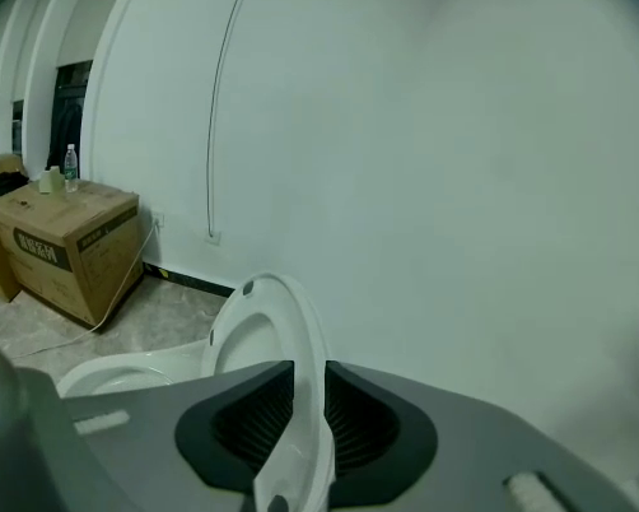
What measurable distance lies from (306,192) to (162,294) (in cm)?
101.8

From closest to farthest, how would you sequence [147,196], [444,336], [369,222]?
[444,336], [369,222], [147,196]

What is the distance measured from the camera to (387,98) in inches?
28.18

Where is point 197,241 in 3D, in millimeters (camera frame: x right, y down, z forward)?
(-672, -90, 957)

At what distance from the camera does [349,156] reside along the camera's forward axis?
2.767 ft

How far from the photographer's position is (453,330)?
0.936 ft

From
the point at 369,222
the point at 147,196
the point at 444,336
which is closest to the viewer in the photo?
the point at 444,336

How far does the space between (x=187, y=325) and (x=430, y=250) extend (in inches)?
44.25

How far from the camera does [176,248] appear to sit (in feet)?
3.140

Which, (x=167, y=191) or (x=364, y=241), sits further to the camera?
(x=167, y=191)

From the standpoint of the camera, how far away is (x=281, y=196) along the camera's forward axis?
0.907 meters

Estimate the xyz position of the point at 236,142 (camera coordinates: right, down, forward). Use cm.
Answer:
(-36.5, -51.5, 75.8)

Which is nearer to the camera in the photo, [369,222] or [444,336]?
[444,336]

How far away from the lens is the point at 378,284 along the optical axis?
1.656 ft

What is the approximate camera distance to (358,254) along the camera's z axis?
0.650 meters

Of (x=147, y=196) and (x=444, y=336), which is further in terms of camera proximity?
(x=147, y=196)

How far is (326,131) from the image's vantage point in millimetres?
784

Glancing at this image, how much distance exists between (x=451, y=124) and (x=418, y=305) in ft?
1.432

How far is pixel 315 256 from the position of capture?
1089mm

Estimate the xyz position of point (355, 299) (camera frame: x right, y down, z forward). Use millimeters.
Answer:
(115, 137, 588)

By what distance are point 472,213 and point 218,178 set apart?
96.6 centimetres

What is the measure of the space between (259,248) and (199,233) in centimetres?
34.2

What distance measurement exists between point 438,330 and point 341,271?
451mm
